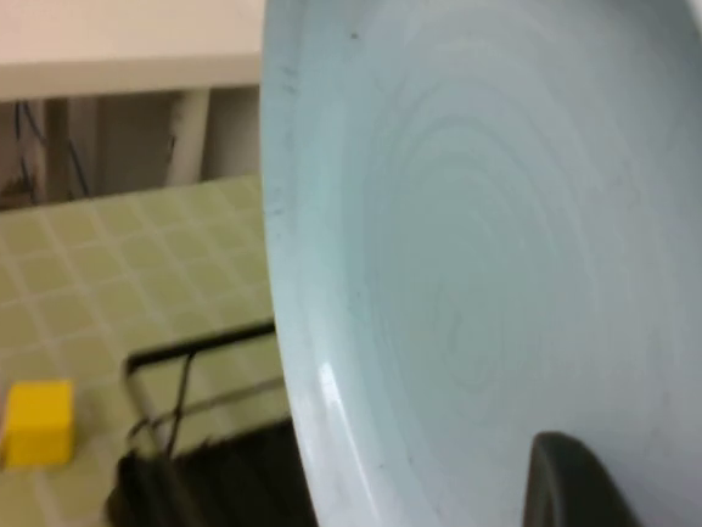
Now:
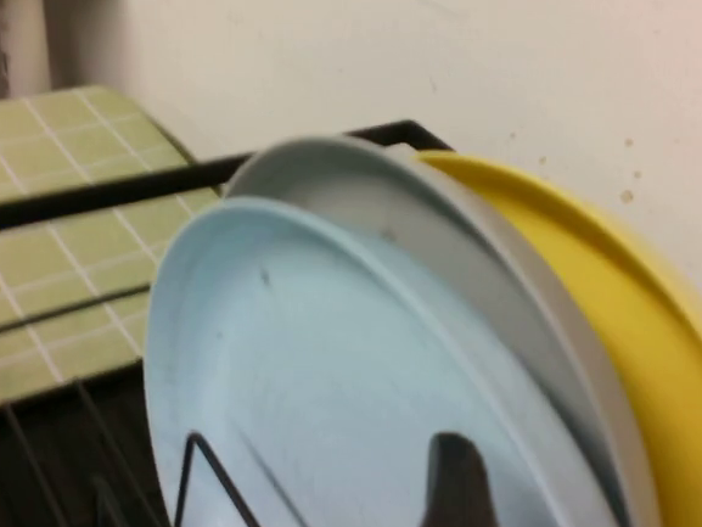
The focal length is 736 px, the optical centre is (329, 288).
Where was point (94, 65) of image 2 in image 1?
[238, 149]
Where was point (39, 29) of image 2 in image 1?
[204, 122]
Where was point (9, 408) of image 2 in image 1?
[271, 430]
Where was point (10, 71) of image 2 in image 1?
[175, 148]
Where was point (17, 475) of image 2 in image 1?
[283, 474]
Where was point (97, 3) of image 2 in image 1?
[254, 107]
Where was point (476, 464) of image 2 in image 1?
on the gripper
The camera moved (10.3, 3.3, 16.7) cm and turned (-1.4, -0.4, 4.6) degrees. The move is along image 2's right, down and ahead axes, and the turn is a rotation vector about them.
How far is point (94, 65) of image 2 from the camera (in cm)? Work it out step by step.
Match in image 1: (238, 149)
Lens distortion: small
Corrected for the turn = (238, 149) rotated by (1.4, 0.4, -4.6) degrees = (231, 138)
Parallax in x = 231 - 94 = 137 px
Pixels from centre = 231 - 329 = -98 px
Depth = (focal length * move right - pixels from centre * move ahead) / parallax = (736 * 10.3 - (-98) * 16.7) / 137 = (7580.8 - (-1636.6)) / 137 = 9217.4 / 137 = 67.3 cm
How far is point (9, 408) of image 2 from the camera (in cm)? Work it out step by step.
Match in image 1: (271, 430)
Lens distortion: small
Corrected for the turn = (271, 430) rotated by (1.4, 0.4, -4.6) degrees = (287, 415)
Parallax in x = 287 - 9 = 278 px
Pixels from centre = 287 - 329 = -42 px
Depth = (focal length * move right - pixels from centre * move ahead) / parallax = (736 * 10.3 - (-42) * 16.7) / 278 = (7580.8 - (-701.4)) / 278 = 8282.2 / 278 = 29.8 cm
